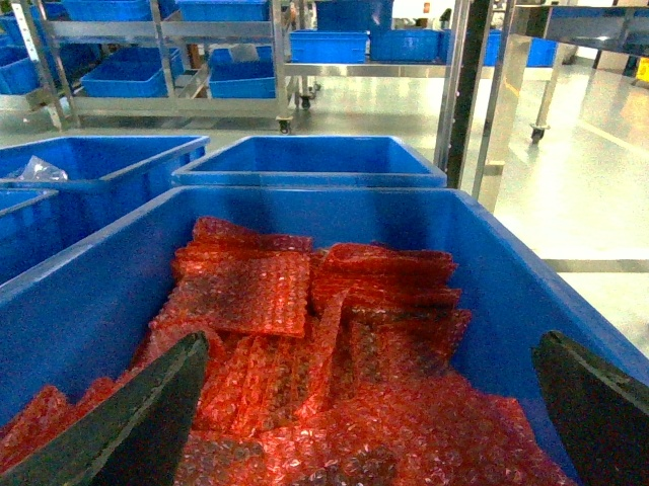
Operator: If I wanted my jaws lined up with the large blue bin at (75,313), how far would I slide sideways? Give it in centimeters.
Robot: Left by 19.3 cm.
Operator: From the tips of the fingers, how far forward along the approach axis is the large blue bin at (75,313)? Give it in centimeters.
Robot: 14.6 cm.
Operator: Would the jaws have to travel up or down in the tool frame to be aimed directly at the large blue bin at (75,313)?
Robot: Down.
